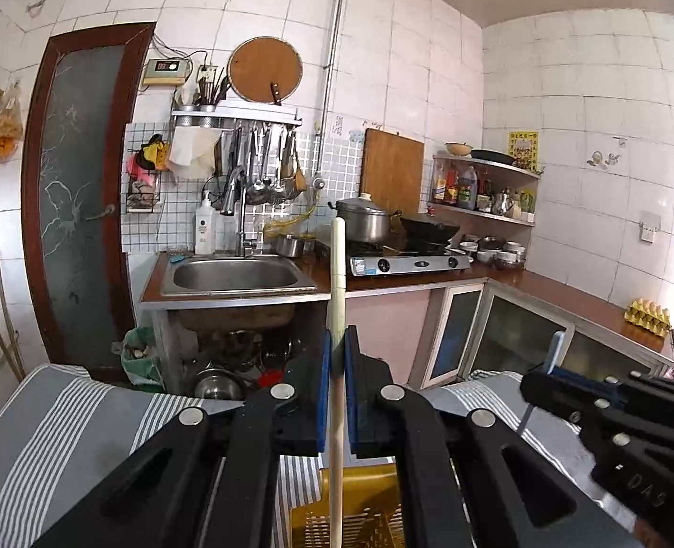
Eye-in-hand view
Q: Give me the range from the camera to the gas stove. A rough figure will do.
A: ~118 centimetres
Q: Check whether the camera can see a utensil rack. Write 1 for yes and 0 for no.
A: 1
